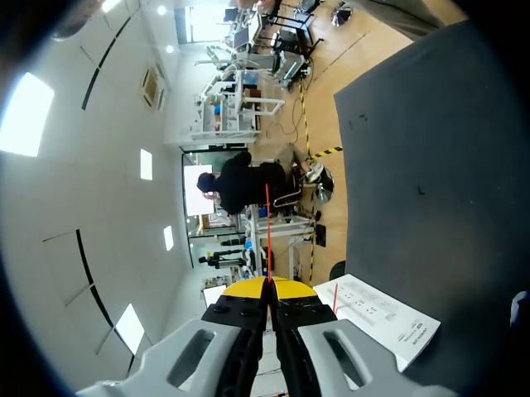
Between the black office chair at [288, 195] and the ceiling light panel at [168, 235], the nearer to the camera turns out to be the black office chair.
